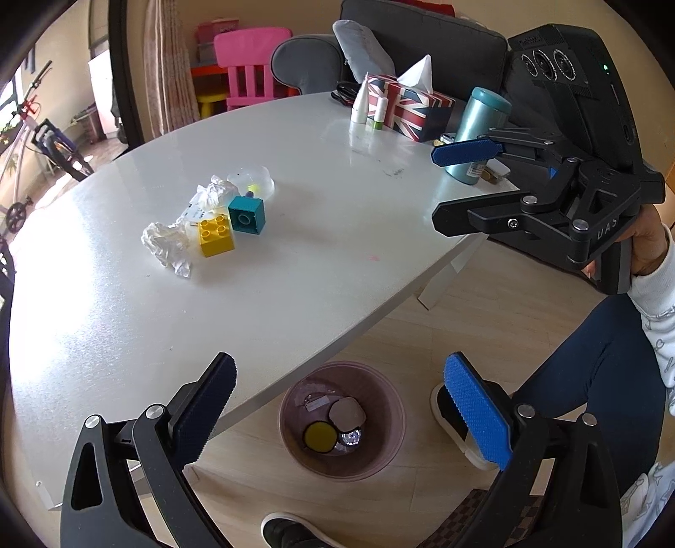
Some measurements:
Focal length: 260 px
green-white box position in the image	No green-white box in view
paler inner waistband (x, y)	Not visible
the surface at 205,336 camera distance	18.6 cm
camera-to-teal brick distance	23.1 cm
